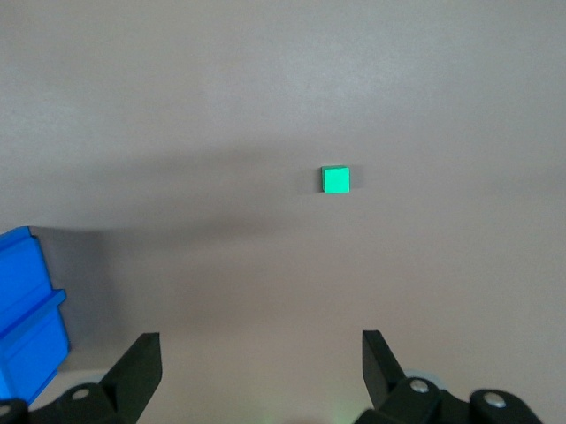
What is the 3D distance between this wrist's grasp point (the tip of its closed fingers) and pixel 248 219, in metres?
0.388

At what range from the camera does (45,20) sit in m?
0.465

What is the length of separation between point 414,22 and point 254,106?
24.9cm

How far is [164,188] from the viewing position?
532mm

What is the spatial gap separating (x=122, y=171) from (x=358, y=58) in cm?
38.9

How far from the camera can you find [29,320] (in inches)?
19.66

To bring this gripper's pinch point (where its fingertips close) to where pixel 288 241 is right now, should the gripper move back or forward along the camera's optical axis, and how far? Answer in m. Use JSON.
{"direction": "forward", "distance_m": 0.393}

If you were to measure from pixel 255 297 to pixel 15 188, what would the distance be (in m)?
0.417

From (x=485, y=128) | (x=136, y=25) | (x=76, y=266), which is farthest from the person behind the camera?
(x=76, y=266)

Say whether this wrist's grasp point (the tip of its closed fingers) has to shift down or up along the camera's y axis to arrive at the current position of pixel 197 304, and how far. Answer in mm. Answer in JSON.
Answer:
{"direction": "down", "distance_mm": 97}

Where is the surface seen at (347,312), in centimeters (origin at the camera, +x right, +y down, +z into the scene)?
(10.8, 17.2, 59.4)

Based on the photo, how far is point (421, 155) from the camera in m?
0.519

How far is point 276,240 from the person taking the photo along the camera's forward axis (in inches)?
21.91

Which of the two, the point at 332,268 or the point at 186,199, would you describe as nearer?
the point at 186,199

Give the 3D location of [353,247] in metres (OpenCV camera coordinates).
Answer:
(0.111, 0.056, 0.561)

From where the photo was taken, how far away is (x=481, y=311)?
0.595 meters

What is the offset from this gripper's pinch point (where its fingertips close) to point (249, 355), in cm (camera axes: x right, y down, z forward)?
(-5.3, 19.9, 45.5)

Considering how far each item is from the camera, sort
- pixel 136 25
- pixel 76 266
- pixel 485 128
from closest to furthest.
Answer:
pixel 136 25 < pixel 485 128 < pixel 76 266

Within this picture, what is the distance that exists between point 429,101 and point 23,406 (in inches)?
21.15

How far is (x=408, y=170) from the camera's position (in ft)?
1.724

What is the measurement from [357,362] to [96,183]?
542 millimetres

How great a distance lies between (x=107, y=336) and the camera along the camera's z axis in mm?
606

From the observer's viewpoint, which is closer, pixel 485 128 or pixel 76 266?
pixel 485 128

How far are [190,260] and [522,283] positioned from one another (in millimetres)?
564

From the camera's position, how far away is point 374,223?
0.549m

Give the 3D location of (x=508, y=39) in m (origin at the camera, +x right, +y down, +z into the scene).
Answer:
(0.311, -0.243, 0.473)
